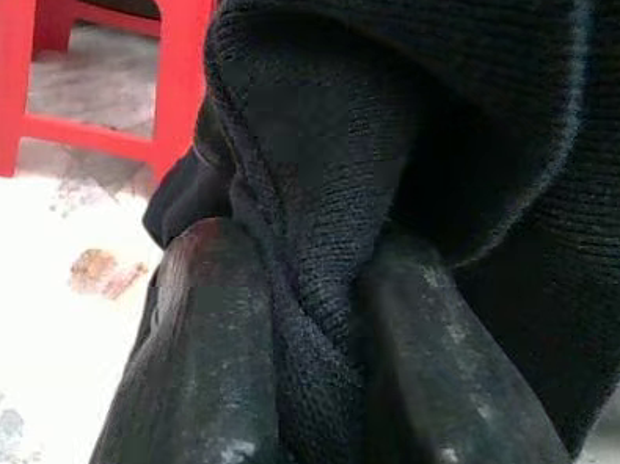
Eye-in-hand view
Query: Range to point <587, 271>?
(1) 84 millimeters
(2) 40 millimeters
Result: 1
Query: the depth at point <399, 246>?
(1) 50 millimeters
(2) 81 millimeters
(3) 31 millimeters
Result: 2
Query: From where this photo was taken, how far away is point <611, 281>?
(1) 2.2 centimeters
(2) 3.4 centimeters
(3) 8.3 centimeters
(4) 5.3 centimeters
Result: 3
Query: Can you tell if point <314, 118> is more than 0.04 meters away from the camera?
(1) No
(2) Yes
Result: 2
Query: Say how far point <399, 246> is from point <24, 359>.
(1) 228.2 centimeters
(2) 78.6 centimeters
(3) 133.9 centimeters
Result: 2
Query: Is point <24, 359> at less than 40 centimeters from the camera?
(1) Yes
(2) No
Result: 2
